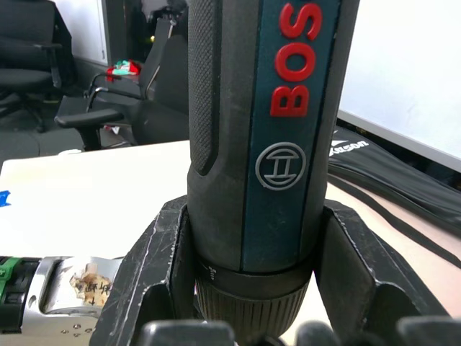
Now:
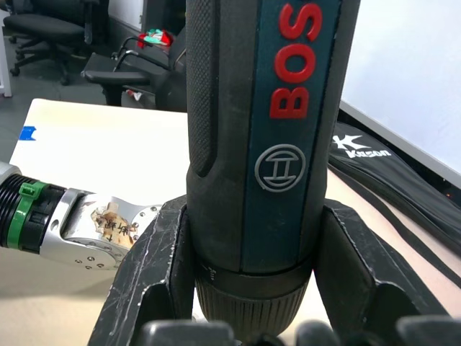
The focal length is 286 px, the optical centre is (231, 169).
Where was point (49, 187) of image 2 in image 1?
[22, 262]
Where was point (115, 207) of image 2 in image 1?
[94, 267]
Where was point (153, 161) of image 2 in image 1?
[133, 202]
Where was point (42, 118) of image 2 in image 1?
[15, 180]
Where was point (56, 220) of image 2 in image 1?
[33, 296]
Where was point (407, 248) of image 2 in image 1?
[399, 237]
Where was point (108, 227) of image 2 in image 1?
[89, 290]
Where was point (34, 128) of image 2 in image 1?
[8, 192]
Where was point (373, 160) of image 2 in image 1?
[352, 153]
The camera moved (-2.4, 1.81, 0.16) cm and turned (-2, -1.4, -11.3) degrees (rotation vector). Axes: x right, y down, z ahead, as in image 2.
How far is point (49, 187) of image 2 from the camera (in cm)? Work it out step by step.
Match in image 1: (22, 262)
Lens distortion: small
Without the rotation = (22, 262) rotated by (2, 1.4, 11.3) degrees = (21, 209)
Shift in x = 21 - 49 = -28 px
Pixels from centre = 21 - 231 = -210 px
Depth = (focal length * move right - pixels from centre * move ahead) / shift = (286 * (-2.4) - (-210) * 0.16) / (-28) = (-686.4 - (-33.6)) / (-28) = -652.8 / (-28) = 23.3 cm
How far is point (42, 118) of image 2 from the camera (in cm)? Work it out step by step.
Match in image 1: (15, 180)
Lens distortion: small
Without the rotation = (15, 180) rotated by (2, 1.4, 11.3) degrees = (28, 129)
Shift in x = 28 - 42 = -14 px
Pixels from centre = 28 - 231 = -203 px
Depth = (focal length * move right - pixels from centre * move ahead) / shift = (286 * (-2.4) - (-203) * 0.16) / (-14) = (-686.4 - (-32.48)) / (-14) = -653.92 / (-14) = 46.7 cm
